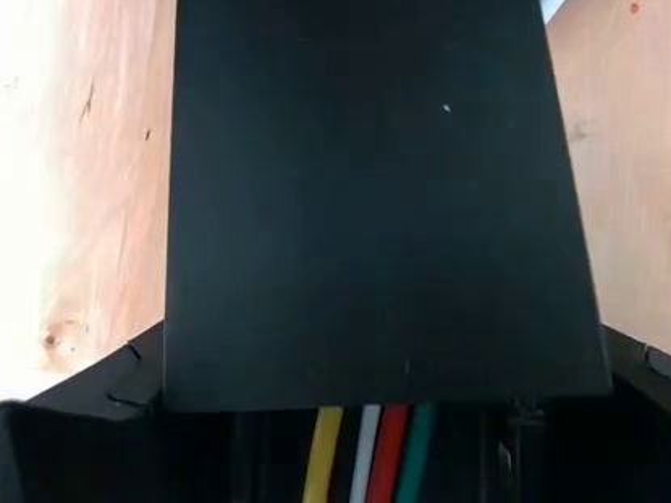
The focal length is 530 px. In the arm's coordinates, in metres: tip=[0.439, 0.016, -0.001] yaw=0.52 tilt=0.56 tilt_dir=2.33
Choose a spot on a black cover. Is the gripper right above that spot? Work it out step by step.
Black cover: at (379, 267)
Spot straight below the gripper: (375, 307)
Gap right in the picture ≈ 0.003 m
Gap up in the picture ≈ 0.004 m
Picture right, in the arm's axes = (cos(yaw), sin(yaw)) = (cos(0.52), sin(0.52)) = (0.868, 0.497)
Picture up, in the arm's axes = (-sin(yaw), cos(yaw)) = (-0.497, 0.868)
Move = gap right × picture right + gap up × picture up = 0.003 × (0.868, 0.497) + 0.004 × (-0.497, 0.868) = (0.001, 0.005) m
Goal = tip + move = (0.439, 0.016) + (0.001, 0.005) = (0.440, 0.021) m
Length of the move = √(0.001² + 0.005²) = 0.005 m
Lined up (within 0.02 m)? 0.005 < 0.02, so yes
